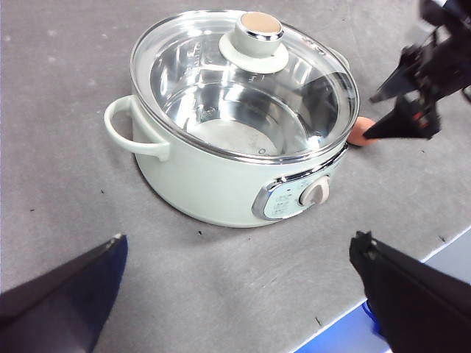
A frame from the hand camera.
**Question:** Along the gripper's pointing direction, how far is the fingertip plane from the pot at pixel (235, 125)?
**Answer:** About 36.0 cm, forward only.

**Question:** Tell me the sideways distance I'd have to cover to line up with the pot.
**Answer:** Just about 0.7 cm left.

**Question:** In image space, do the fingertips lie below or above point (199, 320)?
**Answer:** In the image, the fingertips are above point (199, 320).

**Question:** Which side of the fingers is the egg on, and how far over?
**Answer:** Best guess: 17.5 cm right.

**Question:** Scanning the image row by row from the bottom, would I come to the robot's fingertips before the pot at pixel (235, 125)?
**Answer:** Yes.

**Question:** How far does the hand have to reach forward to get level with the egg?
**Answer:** About 36.5 cm along the axis.

